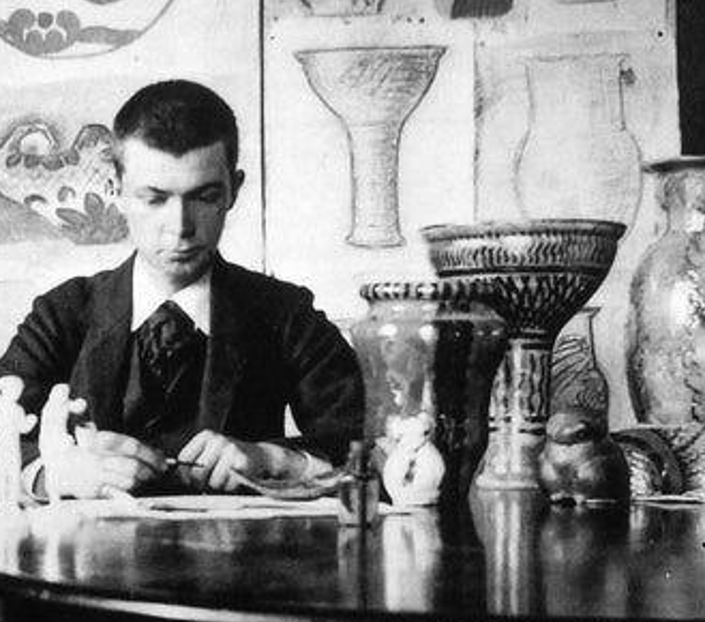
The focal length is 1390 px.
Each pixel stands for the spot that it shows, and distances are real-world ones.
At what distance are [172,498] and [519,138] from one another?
114cm

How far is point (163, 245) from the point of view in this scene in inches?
99.7

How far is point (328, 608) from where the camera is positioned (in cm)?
87

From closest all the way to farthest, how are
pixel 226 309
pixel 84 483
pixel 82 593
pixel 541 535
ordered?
pixel 82 593 < pixel 541 535 < pixel 84 483 < pixel 226 309

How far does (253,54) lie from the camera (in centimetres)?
260

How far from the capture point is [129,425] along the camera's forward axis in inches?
96.9

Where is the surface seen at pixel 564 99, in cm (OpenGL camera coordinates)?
(38, 38, -255)

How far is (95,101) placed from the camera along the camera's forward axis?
8.55 feet

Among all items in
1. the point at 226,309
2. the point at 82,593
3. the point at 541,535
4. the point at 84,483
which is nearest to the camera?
the point at 82,593

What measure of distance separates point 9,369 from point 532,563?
62.8 inches

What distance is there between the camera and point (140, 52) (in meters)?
2.61

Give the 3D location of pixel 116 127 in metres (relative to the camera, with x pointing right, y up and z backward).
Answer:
(-0.44, 0.34, -2.59)

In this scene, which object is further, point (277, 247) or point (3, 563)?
point (277, 247)

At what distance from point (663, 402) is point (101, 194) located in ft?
3.75

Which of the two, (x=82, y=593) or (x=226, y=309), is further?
(x=226, y=309)

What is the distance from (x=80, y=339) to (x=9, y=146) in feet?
1.31

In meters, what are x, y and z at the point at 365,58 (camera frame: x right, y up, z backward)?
(0.02, 0.46, -2.58)

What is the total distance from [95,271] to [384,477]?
1.10 metres

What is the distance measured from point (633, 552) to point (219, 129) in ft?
5.01

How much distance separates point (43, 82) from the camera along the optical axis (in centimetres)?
262

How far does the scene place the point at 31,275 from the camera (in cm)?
257

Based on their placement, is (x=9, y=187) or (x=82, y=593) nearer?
(x=82, y=593)

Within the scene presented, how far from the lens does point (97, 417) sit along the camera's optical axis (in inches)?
96.5
